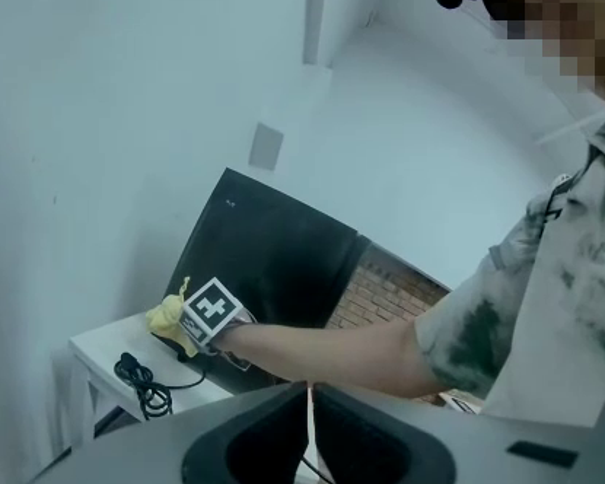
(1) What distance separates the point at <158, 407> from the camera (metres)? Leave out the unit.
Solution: 0.28
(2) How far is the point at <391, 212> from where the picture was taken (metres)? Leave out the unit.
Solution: 1.25
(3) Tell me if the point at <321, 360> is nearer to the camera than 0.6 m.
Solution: yes
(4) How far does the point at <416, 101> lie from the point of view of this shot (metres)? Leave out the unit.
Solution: 1.32
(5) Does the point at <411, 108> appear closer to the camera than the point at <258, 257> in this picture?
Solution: no
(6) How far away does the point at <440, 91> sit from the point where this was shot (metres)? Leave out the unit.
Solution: 1.35
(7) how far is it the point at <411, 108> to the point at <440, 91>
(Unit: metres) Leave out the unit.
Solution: 0.37
